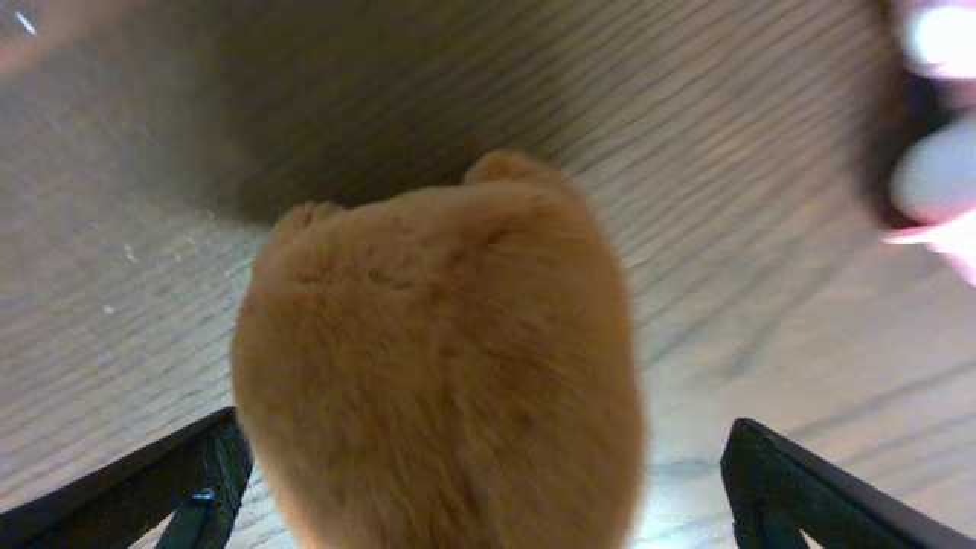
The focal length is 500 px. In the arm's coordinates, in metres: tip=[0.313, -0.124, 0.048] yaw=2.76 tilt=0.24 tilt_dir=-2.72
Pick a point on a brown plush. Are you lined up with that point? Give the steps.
Brown plush: at (435, 374)
Spot straight below the gripper: (482, 454)
Gap right in the image ≈ -0.009 m
Gap up in the image ≈ 0.023 m
Image right, in the arm's axes = (cos(yaw), sin(yaw)) = (cos(2.76), sin(2.76)) = (-0.928, 0.372)
Image up, in the arm's axes = (-sin(yaw), cos(yaw)) = (-0.372, -0.928)
Move = gap right * image right + gap up * image up = -0.009 * (-0.928, 0.372) + 0.023 * (-0.372, -0.928) = (0.000, -0.025) m
Target = tip + move = (0.313, -0.124) + (0.000, -0.025) = (0.313, -0.149) m
Distance to move = sqrt(0.000^2 + (-0.025)^2) = 0.025 m
Lined up (within 0.02 m)? 0.025 >= 0.02, so no
